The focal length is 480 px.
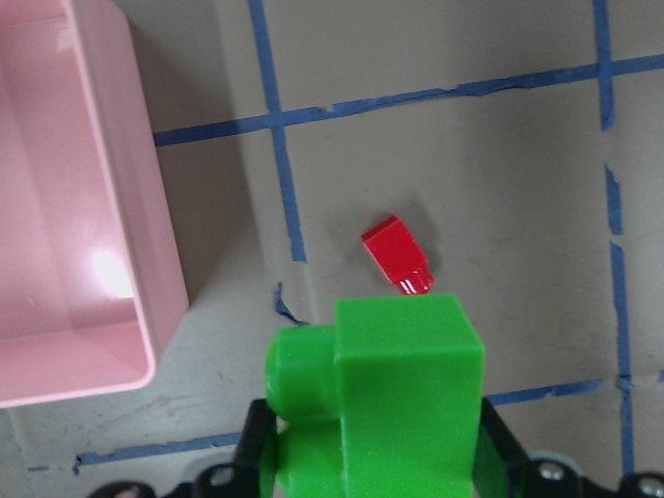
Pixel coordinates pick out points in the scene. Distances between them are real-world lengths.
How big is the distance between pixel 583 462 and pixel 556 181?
233 mm

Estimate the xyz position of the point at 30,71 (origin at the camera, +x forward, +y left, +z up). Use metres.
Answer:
(0.334, 0.212, 0.124)

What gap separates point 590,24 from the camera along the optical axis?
33.6cm

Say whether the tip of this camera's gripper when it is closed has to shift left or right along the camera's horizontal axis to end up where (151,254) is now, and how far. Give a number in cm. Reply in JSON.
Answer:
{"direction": "left", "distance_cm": 12.2}

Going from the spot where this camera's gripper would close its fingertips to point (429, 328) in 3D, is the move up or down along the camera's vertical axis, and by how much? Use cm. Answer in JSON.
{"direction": "up", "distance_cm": 3.6}

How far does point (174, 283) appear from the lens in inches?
13.14

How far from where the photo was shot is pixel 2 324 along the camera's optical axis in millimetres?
366

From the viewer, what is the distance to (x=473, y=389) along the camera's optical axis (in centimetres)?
12.8

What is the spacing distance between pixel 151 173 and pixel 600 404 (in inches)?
15.14

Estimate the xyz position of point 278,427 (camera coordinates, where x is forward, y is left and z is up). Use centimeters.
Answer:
(14.4, 1.7, -5.4)

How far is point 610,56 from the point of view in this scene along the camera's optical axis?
340 mm

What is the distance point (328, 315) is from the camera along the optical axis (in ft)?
1.217

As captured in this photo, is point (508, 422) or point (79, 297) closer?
point (79, 297)

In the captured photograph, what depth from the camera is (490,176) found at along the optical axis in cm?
35.4

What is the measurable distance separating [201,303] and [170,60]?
0.578 feet

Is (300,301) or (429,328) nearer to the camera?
(429,328)

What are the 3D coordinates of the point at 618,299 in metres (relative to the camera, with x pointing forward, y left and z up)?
(0.372, -0.220, -0.039)

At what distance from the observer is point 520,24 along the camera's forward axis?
335 millimetres

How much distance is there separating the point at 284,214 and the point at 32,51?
0.678ft

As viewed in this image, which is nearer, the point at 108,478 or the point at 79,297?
the point at 79,297

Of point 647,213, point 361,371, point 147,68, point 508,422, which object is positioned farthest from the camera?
point 508,422

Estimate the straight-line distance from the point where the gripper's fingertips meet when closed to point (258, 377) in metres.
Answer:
0.234

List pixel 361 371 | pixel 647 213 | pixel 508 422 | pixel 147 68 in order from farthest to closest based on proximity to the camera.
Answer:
pixel 508 422
pixel 647 213
pixel 147 68
pixel 361 371

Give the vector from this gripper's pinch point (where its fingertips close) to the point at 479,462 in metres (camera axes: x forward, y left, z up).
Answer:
(-0.024, -0.029, -0.003)

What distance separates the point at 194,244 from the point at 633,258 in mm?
332

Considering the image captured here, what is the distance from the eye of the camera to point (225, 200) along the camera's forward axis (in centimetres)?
35.4

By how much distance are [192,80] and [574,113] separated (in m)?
0.273
